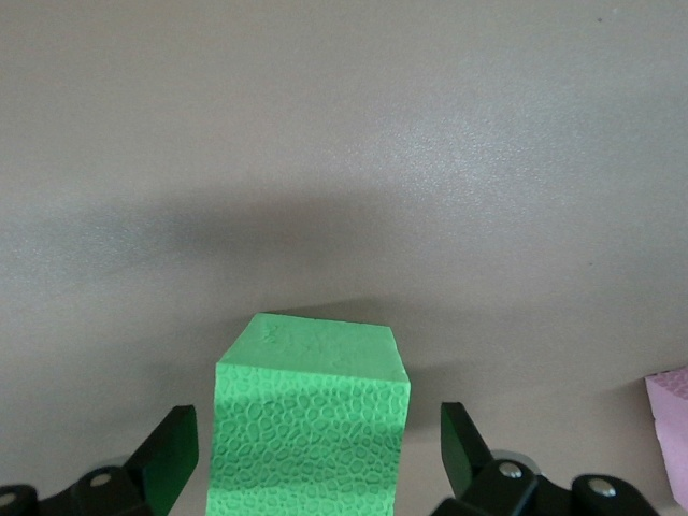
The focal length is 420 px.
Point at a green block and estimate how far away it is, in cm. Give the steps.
Position in the image: (312, 391)
Endpoints: (215, 413), (404, 426)
Size in pixels = √((404 - 215)² + (426 - 413)²) = 189 px
Real size ≈ 5.9 cm
Depth = focal length · real size / size in pixels = 420 · 5.9 / 189 = 13.1 cm
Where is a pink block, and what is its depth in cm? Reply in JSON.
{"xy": [668, 387], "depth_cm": 17.3}
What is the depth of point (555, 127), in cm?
17.0
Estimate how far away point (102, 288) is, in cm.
18.5
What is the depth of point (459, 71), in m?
0.17
